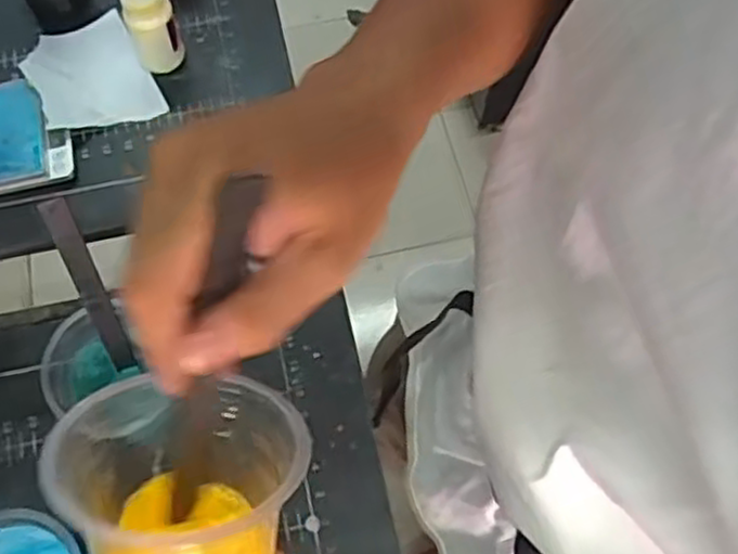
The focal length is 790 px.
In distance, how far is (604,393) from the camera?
354 mm

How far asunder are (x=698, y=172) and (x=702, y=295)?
41mm

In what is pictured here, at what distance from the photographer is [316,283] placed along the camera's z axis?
0.861 feet

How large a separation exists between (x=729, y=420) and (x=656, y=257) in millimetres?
61

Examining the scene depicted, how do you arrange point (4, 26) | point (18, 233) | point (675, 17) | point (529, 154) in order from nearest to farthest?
point (675, 17) → point (529, 154) → point (18, 233) → point (4, 26)

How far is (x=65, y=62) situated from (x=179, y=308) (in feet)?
1.806

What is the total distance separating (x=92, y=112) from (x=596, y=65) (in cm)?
48.9

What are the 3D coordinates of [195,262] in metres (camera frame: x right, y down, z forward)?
(-0.053, -0.004, 0.238)

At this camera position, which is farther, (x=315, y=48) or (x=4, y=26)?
(x=315, y=48)

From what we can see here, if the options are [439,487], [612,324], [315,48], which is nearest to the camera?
[612,324]

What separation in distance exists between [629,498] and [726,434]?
73 millimetres

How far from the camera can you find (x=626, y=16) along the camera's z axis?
314 mm

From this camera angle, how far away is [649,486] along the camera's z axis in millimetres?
327

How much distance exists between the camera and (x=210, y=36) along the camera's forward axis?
732mm

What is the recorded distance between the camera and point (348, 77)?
1.006 feet

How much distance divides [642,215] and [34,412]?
479 millimetres

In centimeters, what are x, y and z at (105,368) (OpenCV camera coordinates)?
(-19.2, 6.6, 55.8)

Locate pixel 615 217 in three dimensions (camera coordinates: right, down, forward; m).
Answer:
(0.094, -0.023, 0.319)

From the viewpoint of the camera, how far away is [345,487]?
23.05 inches

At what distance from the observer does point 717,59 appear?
0.875 feet

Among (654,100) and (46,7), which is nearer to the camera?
(654,100)

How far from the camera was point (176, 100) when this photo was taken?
0.703 m

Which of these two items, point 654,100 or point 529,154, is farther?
point 529,154
